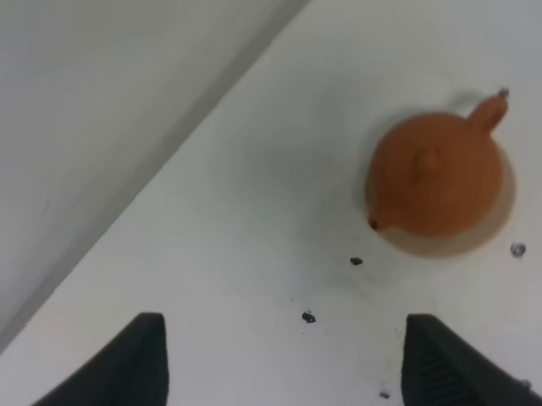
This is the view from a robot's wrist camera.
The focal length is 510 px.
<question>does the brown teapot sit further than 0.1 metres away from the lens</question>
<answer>yes</answer>
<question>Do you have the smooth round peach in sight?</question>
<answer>no</answer>
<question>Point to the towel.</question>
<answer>I can't tell, because I don't see any towel.</answer>
